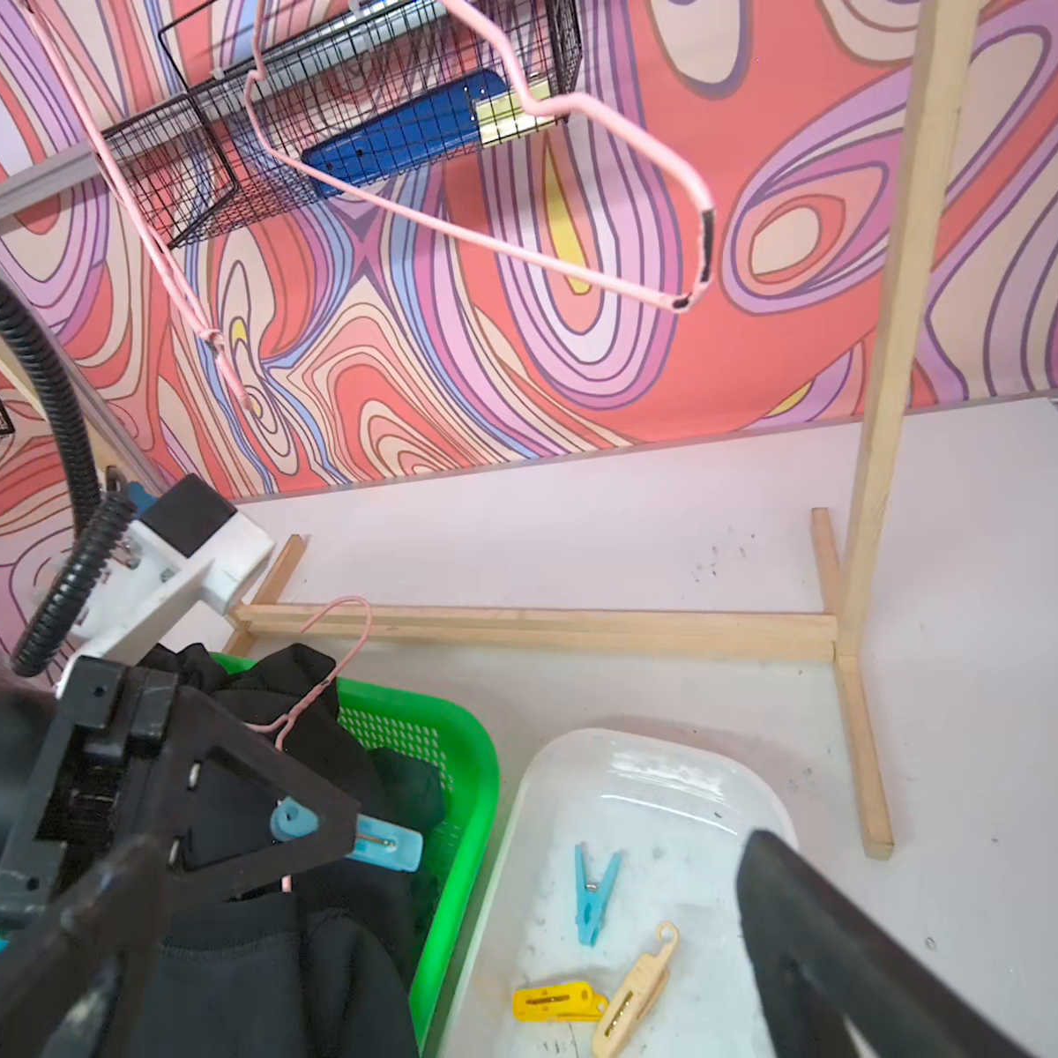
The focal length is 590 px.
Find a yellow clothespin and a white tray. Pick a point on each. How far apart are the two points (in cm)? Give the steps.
Yellow clothespin: pixel (574, 1001), depth ≈ 35.5 cm
White tray: pixel (668, 802), depth ≈ 42.2 cm
Gap across the image ≈ 11.5 cm
Depth gap = 42.2 - 35.5 = 6.7 cm
Straight-line distance = √(gap across the image² + depth gap²) = √(11.5² + 6.7²) = 13.3 cm
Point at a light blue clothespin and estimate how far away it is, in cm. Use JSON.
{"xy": [386, 846], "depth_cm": 23.3}
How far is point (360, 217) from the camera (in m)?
0.649
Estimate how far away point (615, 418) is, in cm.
73.2
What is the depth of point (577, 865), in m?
0.417
